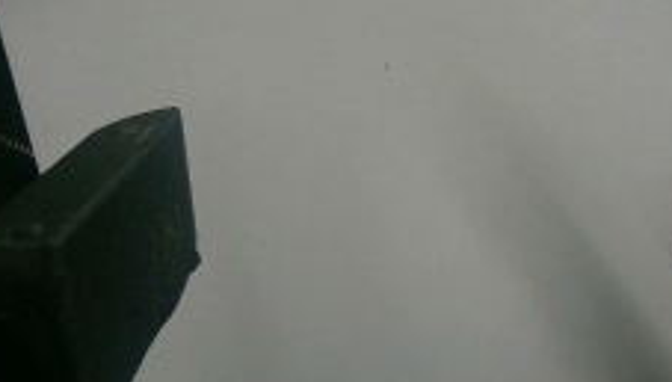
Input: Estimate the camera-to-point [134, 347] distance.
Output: 8.6 centimetres
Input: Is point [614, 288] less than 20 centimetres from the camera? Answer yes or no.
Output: yes
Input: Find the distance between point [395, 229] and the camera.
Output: 16.7 centimetres
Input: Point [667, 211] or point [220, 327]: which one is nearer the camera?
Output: point [667, 211]
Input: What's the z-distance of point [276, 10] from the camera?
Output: 21.2 centimetres
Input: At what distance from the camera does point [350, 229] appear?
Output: 17.2 centimetres
